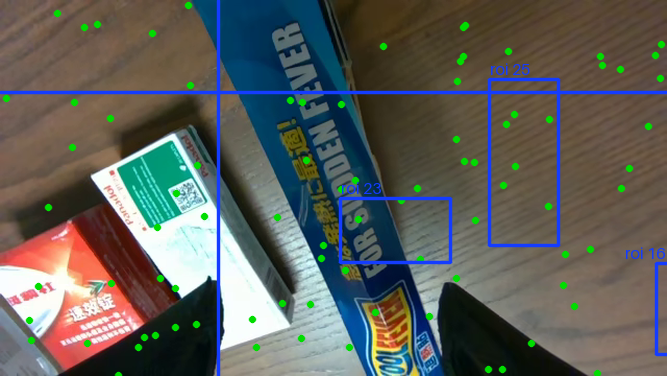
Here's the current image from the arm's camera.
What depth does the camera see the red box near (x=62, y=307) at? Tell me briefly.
The red box near (x=62, y=307) sits about 18 cm away.
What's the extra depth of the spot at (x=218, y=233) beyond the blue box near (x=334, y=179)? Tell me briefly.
Looks like 9 cm.
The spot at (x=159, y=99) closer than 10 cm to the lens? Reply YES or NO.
NO.
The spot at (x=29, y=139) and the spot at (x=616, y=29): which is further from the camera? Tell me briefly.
The spot at (x=29, y=139) sits farther back.
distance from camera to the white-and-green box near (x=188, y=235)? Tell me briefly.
Roughly 17 cm from the viewpoint.
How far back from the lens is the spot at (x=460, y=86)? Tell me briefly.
17 cm, roughly.
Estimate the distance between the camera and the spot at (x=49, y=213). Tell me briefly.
20 cm from the camera.
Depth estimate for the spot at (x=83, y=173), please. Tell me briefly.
19 cm or so.
